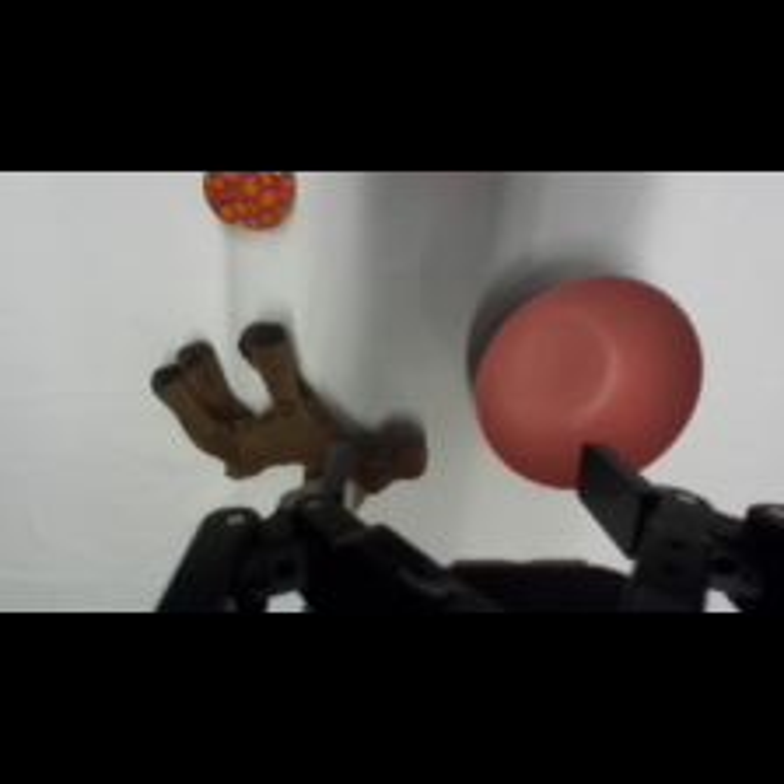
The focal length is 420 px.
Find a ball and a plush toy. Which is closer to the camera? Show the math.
Ball: pixel (250, 194), depth: about 30.8 cm
Plush toy: pixel (281, 411), depth: about 34.6 cm
Compare the depths: 30.8 < 34.6
Closer to the camera: ball
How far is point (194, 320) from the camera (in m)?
0.373
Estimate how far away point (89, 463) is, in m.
0.414
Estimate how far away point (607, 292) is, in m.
0.326
